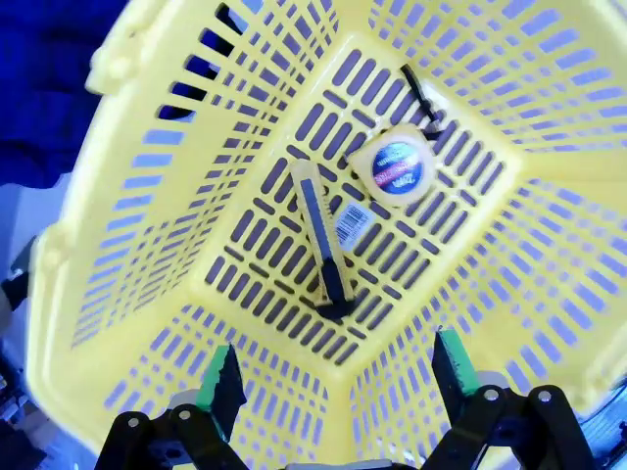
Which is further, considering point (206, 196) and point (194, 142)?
point (206, 196)

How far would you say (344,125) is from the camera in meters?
0.275

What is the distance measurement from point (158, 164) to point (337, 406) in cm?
26.9

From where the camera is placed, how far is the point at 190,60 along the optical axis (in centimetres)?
12.6

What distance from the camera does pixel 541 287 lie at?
190mm

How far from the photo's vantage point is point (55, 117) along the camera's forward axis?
0.272 meters

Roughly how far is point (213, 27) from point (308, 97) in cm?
15.6

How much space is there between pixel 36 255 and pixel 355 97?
243 mm

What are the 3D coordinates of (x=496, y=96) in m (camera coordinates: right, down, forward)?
(0.122, -0.094, 0.201)

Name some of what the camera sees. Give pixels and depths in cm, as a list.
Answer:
- basket floor (246, 225): 30.8 cm
- tape measure (397, 166): 25.7 cm
- yellow utility knife (322, 240): 29.1 cm

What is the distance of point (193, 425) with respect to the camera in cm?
8.9

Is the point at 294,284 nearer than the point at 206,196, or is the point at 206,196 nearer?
the point at 206,196

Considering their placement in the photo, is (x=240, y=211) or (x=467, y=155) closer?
(x=467, y=155)

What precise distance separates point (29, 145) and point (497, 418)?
44.3 centimetres

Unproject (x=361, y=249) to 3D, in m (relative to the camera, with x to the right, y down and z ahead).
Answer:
(0.043, 0.010, 0.304)

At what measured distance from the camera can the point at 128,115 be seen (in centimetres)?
11.2

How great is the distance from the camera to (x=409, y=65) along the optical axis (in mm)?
247

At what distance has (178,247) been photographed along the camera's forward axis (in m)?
0.253
